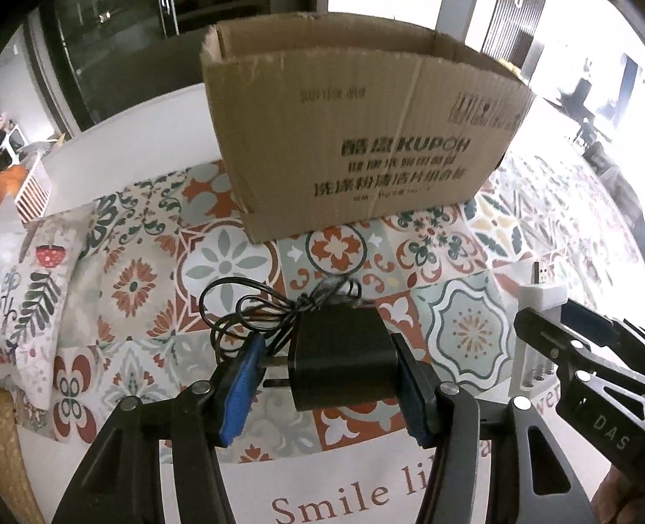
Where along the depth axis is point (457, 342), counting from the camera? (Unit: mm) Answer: 179
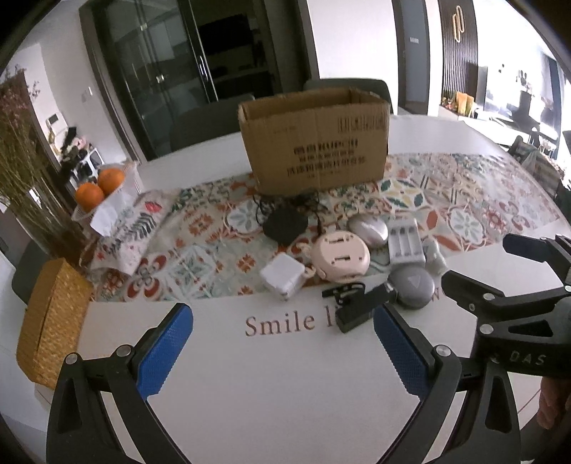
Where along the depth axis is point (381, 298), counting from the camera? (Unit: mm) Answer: 211
